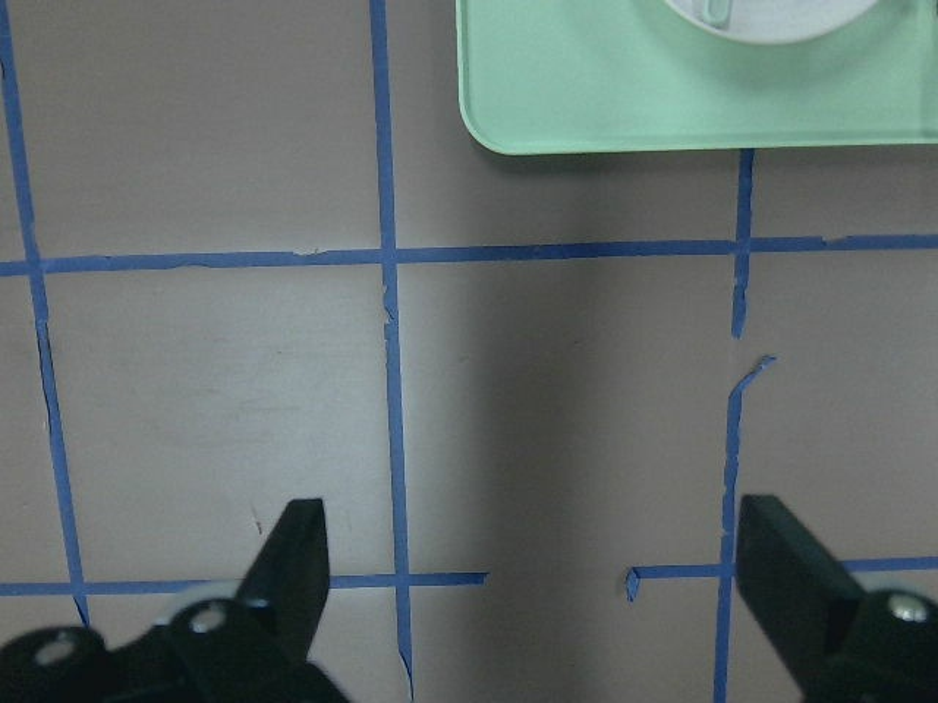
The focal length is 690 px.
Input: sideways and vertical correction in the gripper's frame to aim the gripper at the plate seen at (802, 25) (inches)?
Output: 7.5 in right and 7.3 in up
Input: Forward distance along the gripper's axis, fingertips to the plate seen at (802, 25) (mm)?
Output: ~334 mm
